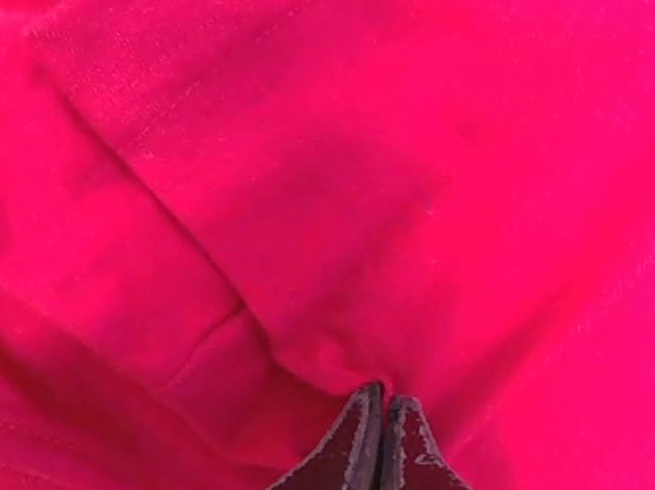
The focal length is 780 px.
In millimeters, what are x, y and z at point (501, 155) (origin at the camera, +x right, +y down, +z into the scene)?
(35, -18, 152)

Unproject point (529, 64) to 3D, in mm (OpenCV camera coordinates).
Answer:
(39, -35, 151)

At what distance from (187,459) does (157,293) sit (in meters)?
0.034

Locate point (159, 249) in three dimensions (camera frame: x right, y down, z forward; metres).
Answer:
(-0.030, 0.001, 0.147)

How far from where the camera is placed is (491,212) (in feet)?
0.499

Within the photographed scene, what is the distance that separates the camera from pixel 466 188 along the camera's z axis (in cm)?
15.2

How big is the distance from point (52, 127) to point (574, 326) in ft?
0.347

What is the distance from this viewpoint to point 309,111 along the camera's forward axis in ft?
0.485

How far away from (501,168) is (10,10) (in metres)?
0.090

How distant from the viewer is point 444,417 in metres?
0.156

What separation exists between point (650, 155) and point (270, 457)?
98mm

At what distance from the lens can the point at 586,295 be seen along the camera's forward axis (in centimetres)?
15.5

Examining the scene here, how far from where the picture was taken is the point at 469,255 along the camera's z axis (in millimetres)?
152

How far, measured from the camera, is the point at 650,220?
153 mm

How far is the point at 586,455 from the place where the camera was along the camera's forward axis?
0.555 feet

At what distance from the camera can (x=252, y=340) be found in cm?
15.0

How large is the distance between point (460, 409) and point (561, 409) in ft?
0.090

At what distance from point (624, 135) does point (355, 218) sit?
5.7 cm
